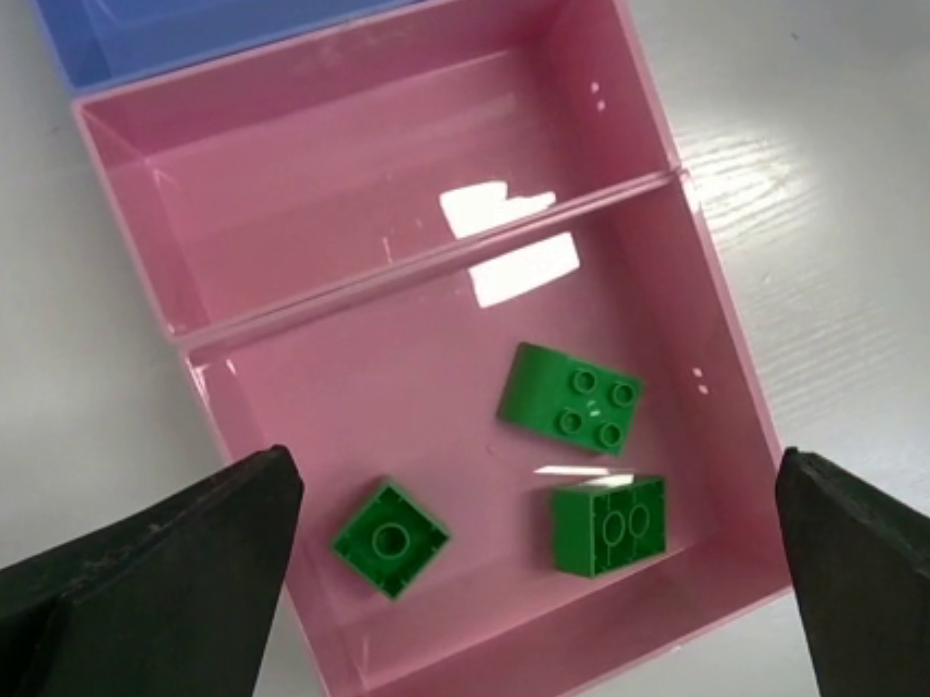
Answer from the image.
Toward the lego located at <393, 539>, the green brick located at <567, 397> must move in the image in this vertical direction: down.
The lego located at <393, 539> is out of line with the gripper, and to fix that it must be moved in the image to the right.
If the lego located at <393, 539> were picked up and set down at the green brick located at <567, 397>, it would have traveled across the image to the right.
